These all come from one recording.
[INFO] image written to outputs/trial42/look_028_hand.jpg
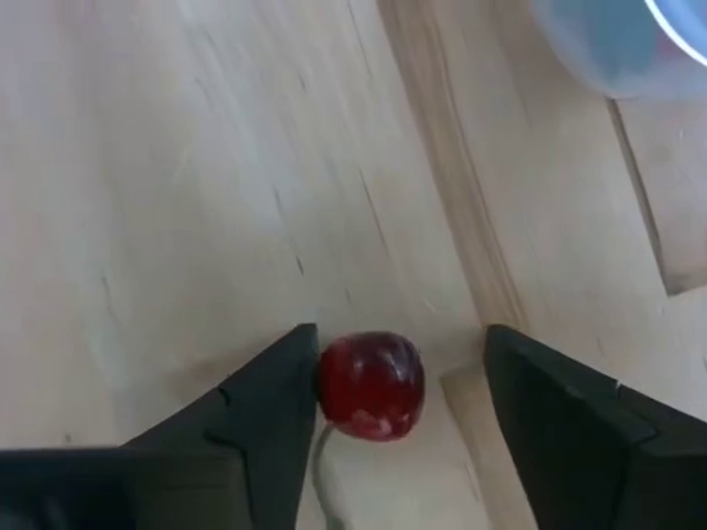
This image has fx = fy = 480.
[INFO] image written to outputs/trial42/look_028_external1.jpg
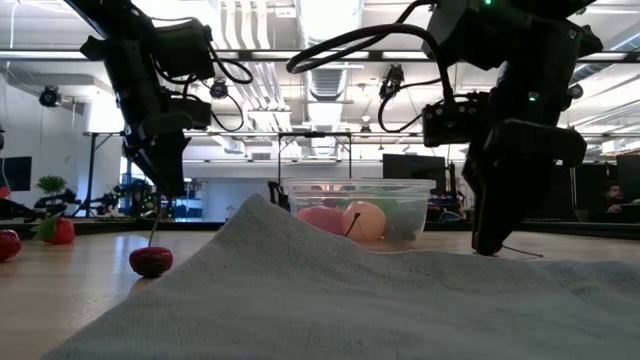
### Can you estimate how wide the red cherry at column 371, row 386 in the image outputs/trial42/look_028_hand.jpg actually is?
2.2 cm.

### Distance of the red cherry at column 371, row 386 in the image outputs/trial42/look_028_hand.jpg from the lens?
9.6 cm.

